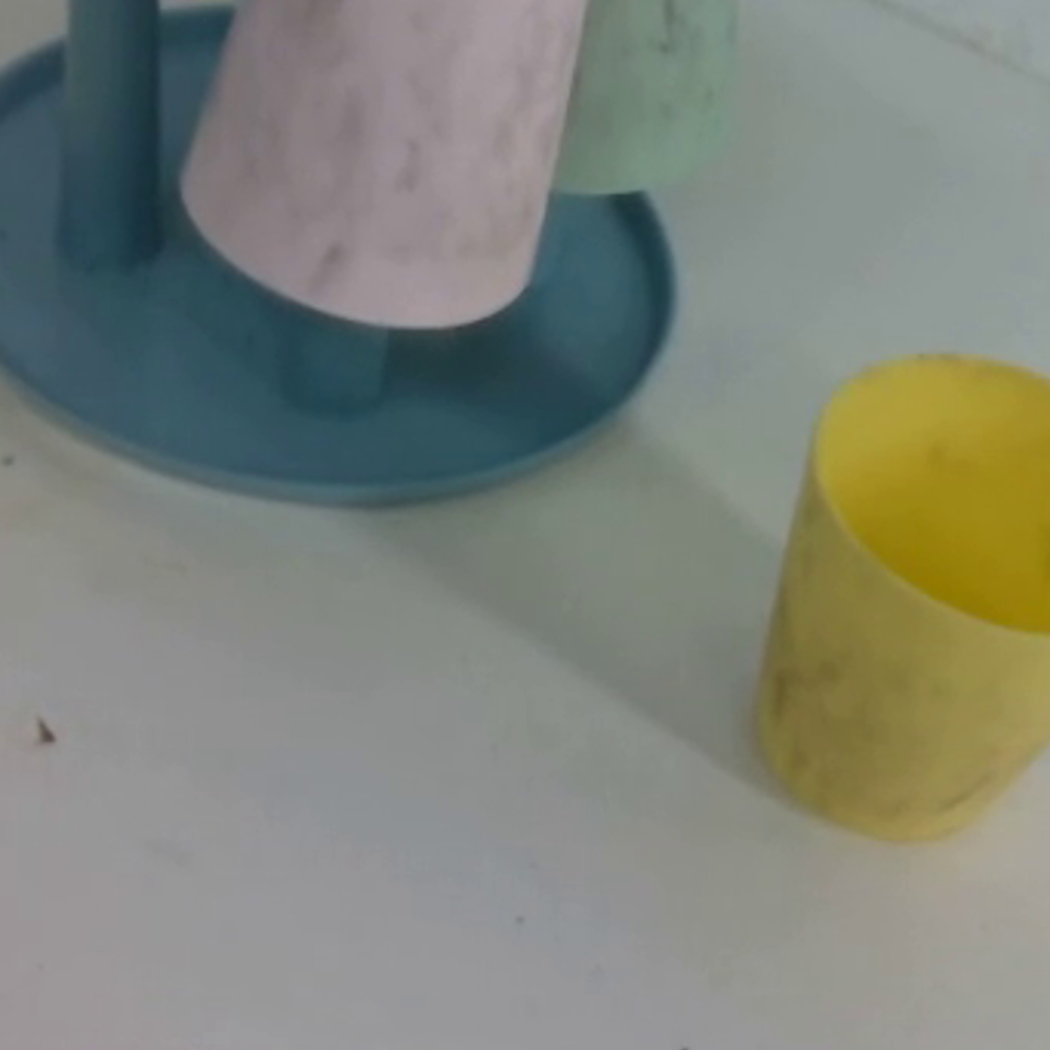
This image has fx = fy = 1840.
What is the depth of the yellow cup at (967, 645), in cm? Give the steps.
Physical span ≈ 10.2 cm
Opposite edges: (920, 840), (1033, 373)
Span in pixels = √((1033 − 920)² + (840 − 373)²) = 480 px
Distance = focal length × physical span / span in pixels = 1840 × 10.2 / 480 = 39.1 cm
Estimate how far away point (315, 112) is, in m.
0.356
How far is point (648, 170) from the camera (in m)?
0.431
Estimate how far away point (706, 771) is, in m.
0.401
